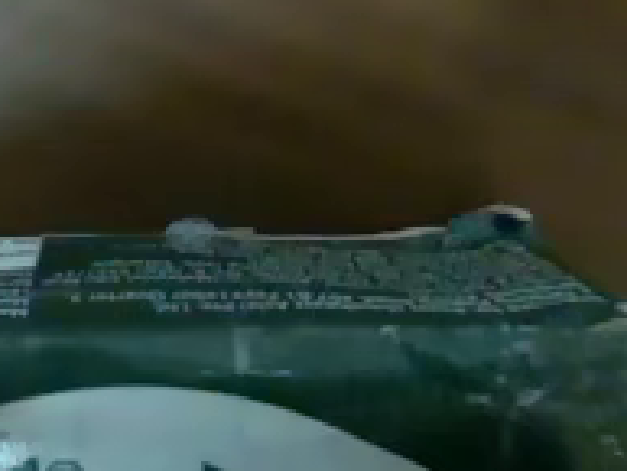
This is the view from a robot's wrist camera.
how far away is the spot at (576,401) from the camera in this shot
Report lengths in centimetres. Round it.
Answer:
Maybe 6cm.
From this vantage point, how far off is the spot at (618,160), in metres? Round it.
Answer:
The camera is 0.09m from the spot at (618,160).
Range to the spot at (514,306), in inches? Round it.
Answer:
Close to 3in.
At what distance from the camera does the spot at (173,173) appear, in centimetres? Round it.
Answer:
About 8cm from the camera.
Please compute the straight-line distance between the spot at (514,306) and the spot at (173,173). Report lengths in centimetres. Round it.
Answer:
roughly 3cm
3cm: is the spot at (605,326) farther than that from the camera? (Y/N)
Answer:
Y.
